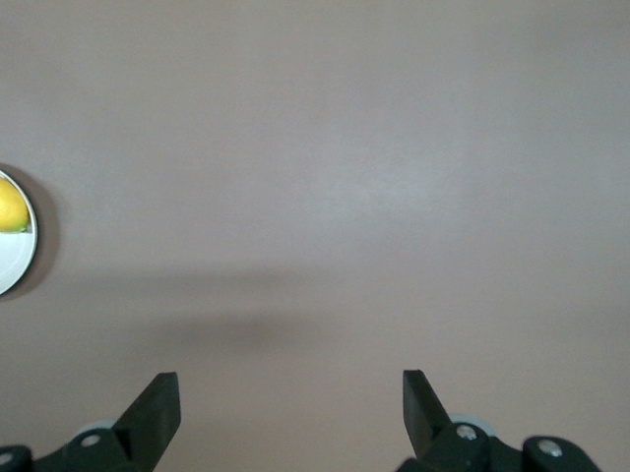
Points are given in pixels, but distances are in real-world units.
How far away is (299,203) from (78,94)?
13.31 inches

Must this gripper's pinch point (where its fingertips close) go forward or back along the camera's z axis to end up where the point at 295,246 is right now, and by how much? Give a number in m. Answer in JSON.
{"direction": "forward", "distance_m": 0.368}

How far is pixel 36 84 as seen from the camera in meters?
0.52

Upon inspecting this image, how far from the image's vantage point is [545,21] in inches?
20.36

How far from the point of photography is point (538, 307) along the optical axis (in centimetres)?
53.5

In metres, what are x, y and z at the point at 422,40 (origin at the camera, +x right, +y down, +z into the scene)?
(0.144, -0.269, 0.516)

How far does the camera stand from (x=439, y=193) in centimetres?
52.6

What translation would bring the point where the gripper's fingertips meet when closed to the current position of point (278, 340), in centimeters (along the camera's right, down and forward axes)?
(-4.5, 8.5, 37.1)

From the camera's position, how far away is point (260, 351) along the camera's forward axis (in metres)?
0.54

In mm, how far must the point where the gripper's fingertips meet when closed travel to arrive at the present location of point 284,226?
376

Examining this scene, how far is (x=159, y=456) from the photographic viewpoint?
131 millimetres

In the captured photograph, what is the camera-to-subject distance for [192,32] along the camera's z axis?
1.687ft

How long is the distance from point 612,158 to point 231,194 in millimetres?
532

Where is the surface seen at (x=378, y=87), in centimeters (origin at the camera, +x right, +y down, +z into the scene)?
(8.3, -20.6, 51.8)

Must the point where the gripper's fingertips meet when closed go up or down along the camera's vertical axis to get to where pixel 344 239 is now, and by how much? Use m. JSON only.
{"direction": "up", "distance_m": 0.057}

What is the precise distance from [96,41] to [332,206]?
15.46 inches

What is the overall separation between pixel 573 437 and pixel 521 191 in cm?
36.2

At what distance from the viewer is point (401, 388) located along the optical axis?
536 millimetres

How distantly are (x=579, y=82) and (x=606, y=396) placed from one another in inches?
17.61

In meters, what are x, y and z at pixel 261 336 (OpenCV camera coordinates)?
(-0.079, 0.139, 0.534)

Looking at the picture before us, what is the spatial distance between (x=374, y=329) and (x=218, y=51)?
1.444 ft

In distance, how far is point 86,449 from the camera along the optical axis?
3.92 inches
